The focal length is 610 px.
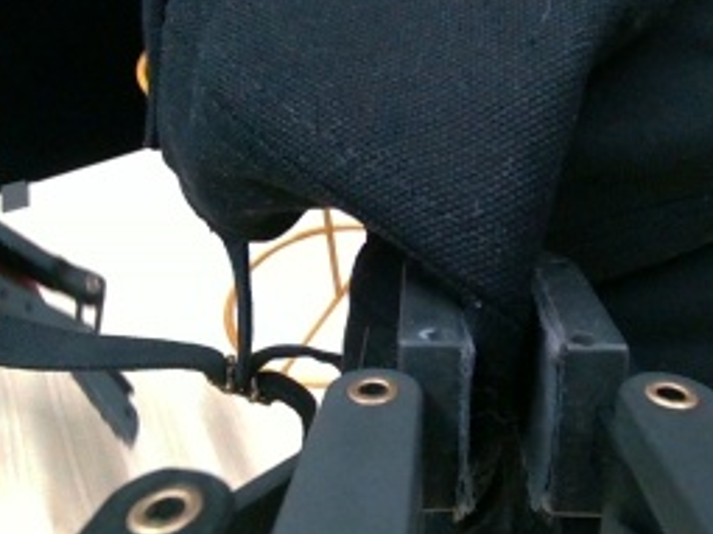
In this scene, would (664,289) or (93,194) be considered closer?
(664,289)

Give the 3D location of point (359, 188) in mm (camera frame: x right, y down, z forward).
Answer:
(1, -10, 79)

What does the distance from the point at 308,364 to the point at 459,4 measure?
12.84 inches

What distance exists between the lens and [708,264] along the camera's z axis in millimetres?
102

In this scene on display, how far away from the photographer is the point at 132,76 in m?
1.18

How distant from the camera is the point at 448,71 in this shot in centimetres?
7.7

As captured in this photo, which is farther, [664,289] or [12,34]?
[12,34]

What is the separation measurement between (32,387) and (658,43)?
1.364 feet

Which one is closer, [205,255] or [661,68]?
[661,68]

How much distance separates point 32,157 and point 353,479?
1.30m

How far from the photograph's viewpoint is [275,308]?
43.1 centimetres

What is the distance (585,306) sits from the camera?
0.08m

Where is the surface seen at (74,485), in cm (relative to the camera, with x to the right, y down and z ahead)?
(-15.1, 11.8, 34.7)

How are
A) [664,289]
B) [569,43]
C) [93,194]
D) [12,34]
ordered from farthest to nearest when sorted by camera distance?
[12,34], [93,194], [664,289], [569,43]

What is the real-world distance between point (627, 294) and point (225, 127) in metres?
0.07

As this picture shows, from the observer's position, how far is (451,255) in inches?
3.07

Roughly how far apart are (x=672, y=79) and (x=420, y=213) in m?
0.05

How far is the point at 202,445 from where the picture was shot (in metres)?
0.36

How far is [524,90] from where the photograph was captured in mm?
74

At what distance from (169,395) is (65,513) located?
0.262 feet

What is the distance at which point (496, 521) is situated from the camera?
0.313ft

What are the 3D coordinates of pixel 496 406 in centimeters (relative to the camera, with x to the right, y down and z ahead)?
(2.1, 2.1, 8.8)

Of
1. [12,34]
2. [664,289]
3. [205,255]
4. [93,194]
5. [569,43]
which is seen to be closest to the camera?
[569,43]
